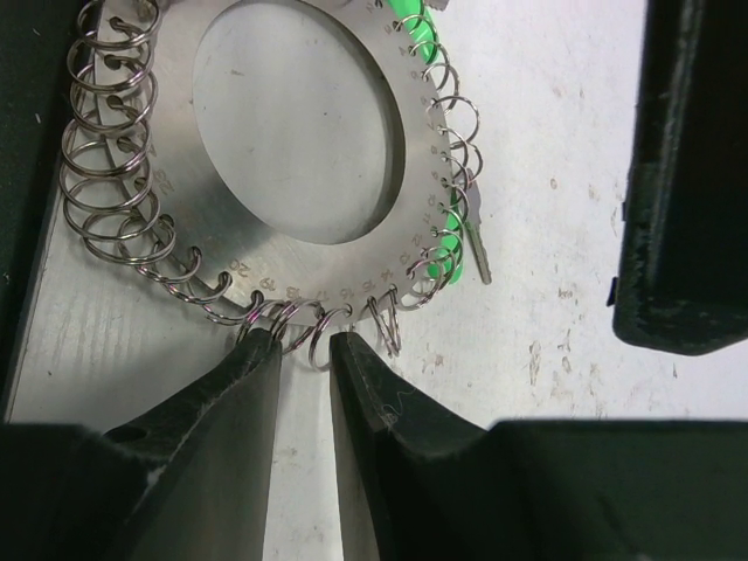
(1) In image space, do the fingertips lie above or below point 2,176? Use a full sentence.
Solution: The fingertips appear below point 2,176 in the image.
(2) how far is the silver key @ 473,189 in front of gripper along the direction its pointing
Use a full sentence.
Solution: Depth-wise, along the approach, the silver key @ 473,189 lies in front of the fingers by 4.0 inches.
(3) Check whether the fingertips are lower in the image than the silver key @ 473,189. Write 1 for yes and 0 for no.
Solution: 1.
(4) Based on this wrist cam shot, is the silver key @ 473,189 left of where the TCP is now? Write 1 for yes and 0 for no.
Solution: 0
